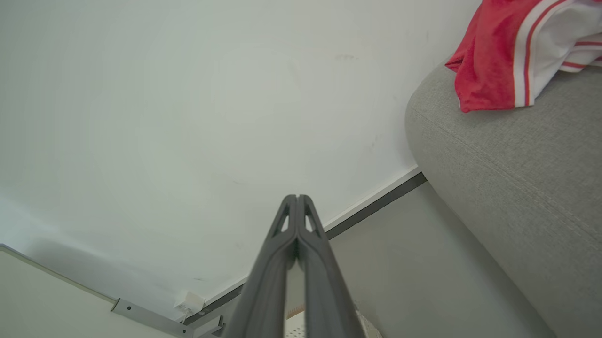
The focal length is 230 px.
What distance is the point at (382,314) from the camera at? Answer in a sentence. The point at (382,314) lies at roughly 0.536 m from the camera.
Depth estimate for the point at (172,120), please. Answer in a sentence. Relative to the camera, the point at (172,120) sits at a depth of 0.569 m.
which is nearer, the point at (372,122) or the point at (344,60)
Answer in a sentence. Of the point at (372,122) and the point at (344,60), nearest the camera position is the point at (344,60).
